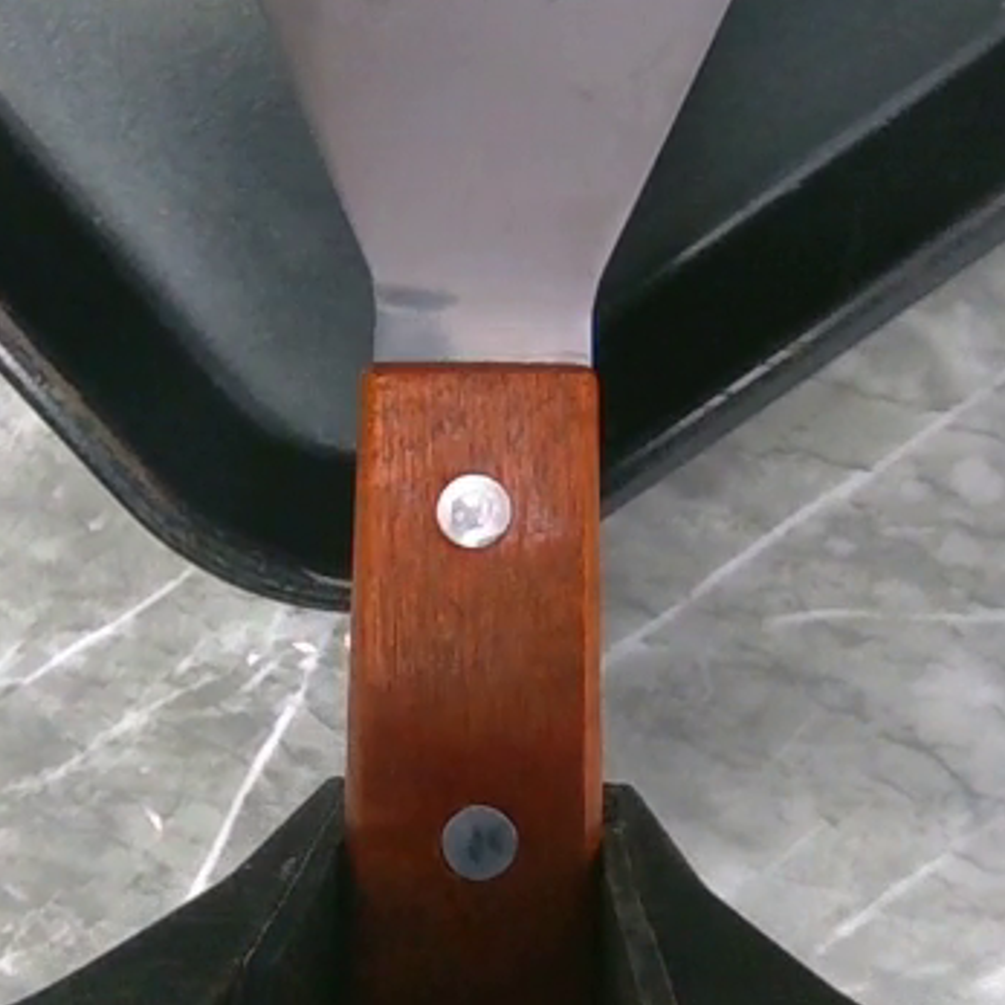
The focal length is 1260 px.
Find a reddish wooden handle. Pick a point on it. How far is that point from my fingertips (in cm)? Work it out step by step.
Where the fingertips would meet: pixel (481, 804), depth ~ 14.9 cm
Reddish wooden handle: pixel (476, 621), depth ~ 12.1 cm
Forward = object depth - fingertip depth = 12.1 - 14.9 = -2.8 cm
Right of the fingertips ~ 0.1 cm
Down from the fingertips ~ -2.1 cm
Total distance = sqrt(forward**2 + right**2 + down**2) = sqrt((-2.8)**2 + 0.1**2 + (-2.1)**2) = 3.5 cm
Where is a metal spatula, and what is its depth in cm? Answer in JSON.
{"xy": [493, 70], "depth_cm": 12.6}
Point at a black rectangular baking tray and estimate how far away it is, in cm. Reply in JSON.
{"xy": [33, 102], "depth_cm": 15.4}
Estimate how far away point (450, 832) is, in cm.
11.7
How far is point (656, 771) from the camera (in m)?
0.213
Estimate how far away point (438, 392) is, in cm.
12.5
